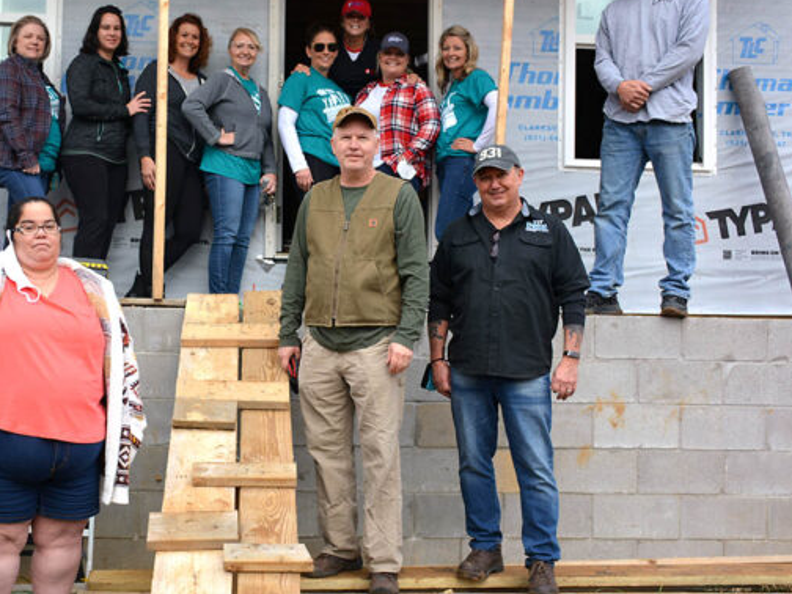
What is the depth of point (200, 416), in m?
4.086
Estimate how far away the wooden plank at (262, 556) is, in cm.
317.0
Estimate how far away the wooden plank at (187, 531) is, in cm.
329.7
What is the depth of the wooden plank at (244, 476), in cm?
367.6
